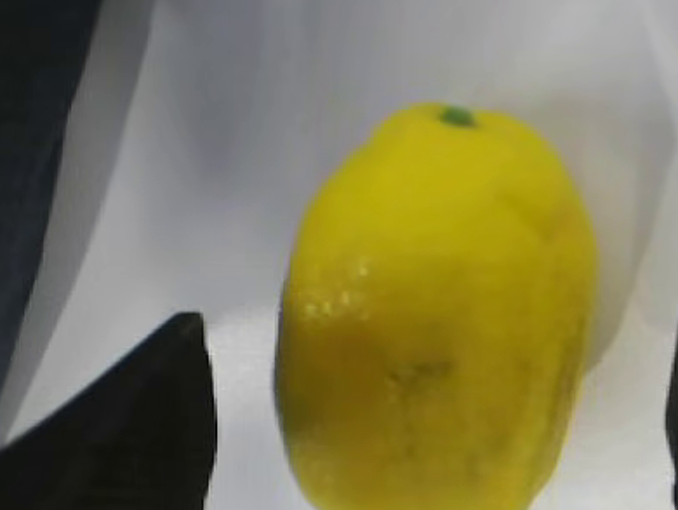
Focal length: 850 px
Distance from the fingertips to the lemon near x=438, y=324: 0.6 inches.
